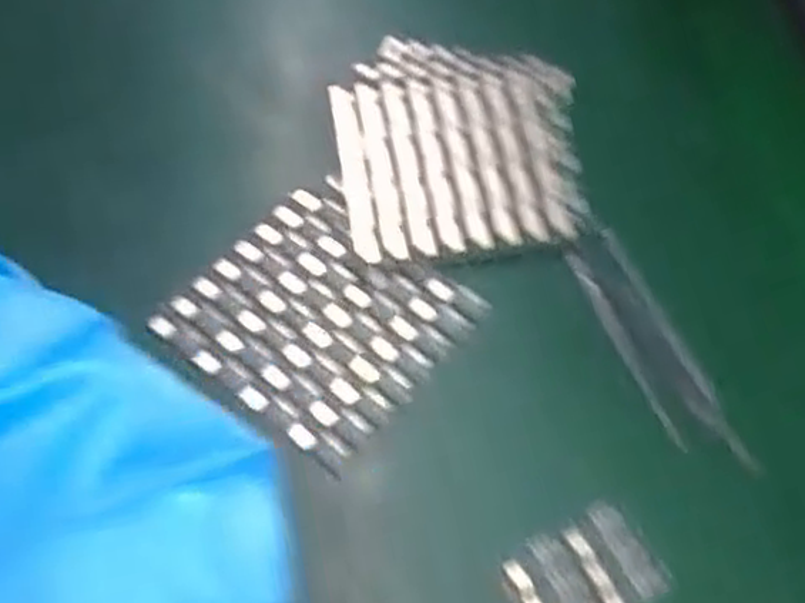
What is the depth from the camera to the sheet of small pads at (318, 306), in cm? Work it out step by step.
Edge pixels: (338, 186), (174, 361)
Real size across the view ≈ 9.9 cm
Size in pixels = √((338 − 174)² + (361 − 186)²) = 240 px
Focal length ≈ 1090 px
Distance from the camera = focal length × real size / size in pixels = 1090 × 9.9 / 240 = 45.0 cm
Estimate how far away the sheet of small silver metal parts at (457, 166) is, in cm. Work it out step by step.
Edge pixels: (338, 179), (571, 179)
Real size across the view ≈ 10.7 cm
Size in pixels = 571 − 338 = 233 px
Distance from the camera = focal length × real size / size in pixels = 1090 × 10.7 / 233 = 50.1 cm
